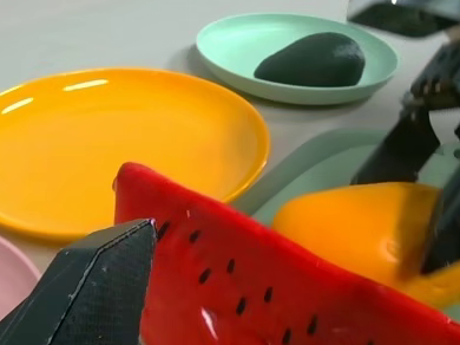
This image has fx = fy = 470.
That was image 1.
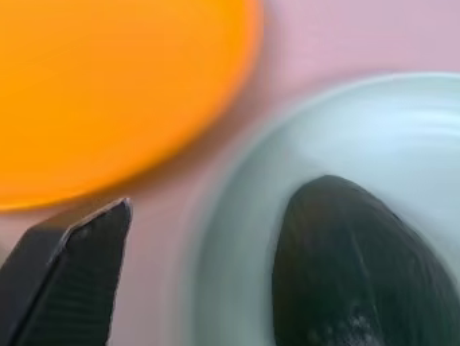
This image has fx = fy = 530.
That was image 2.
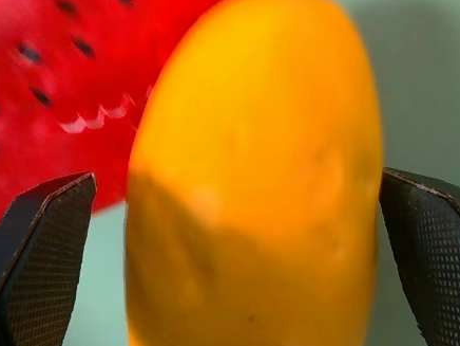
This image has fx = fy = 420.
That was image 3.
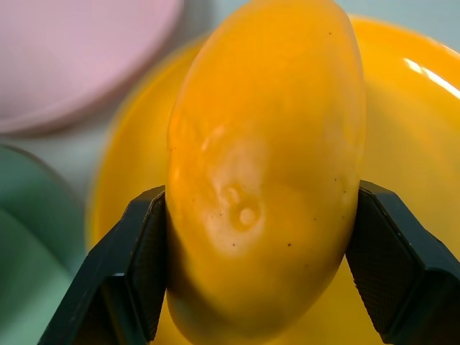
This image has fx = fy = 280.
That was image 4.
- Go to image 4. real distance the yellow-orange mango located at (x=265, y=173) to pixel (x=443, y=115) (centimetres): 12.9
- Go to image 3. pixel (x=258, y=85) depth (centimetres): 7.4
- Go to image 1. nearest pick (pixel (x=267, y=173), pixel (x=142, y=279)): pixel (x=142, y=279)
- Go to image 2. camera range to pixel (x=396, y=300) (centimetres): 13.3
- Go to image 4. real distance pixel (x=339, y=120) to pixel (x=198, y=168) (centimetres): 3.7
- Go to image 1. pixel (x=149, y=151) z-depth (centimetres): 31.3
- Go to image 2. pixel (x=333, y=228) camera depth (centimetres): 15.3
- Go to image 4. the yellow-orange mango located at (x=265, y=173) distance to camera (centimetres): 6.5
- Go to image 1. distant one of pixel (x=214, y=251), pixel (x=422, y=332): pixel (x=214, y=251)
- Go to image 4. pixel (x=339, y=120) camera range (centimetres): 6.9
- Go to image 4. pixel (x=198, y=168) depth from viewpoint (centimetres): 6.9
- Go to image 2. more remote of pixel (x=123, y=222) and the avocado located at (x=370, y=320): avocado located at (x=370, y=320)
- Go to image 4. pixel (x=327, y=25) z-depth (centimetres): 7.5
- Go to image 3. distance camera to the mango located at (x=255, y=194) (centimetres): 7.2
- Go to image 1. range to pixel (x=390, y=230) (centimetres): 17.9
